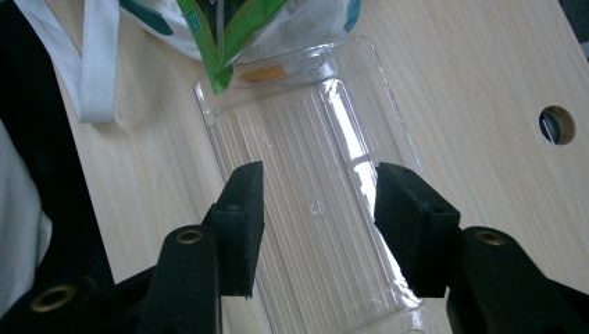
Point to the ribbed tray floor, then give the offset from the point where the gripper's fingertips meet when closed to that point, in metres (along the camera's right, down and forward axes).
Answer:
(313,209), offset (0.011, 0.037, 0.195)

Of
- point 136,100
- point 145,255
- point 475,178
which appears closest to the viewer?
point 145,255

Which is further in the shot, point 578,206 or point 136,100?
point 578,206

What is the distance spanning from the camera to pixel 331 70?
329mm

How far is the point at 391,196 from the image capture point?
0.302ft

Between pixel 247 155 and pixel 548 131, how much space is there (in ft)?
1.178

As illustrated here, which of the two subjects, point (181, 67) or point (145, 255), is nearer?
point (145, 255)

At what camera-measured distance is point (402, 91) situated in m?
0.342

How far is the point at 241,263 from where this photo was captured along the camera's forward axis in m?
0.074

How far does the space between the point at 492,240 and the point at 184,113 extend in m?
0.293

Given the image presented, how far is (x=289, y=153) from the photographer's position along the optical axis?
31.3 cm

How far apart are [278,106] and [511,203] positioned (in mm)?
284

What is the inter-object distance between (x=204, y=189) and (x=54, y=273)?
0.647 feet

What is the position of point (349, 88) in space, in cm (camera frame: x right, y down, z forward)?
(6.1, -8.6, 33.4)

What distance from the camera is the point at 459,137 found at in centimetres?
34.3

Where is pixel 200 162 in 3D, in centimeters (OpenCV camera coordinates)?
(-9.3, -0.4, 30.0)

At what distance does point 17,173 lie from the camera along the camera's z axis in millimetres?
307

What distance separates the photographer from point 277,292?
11.44 inches
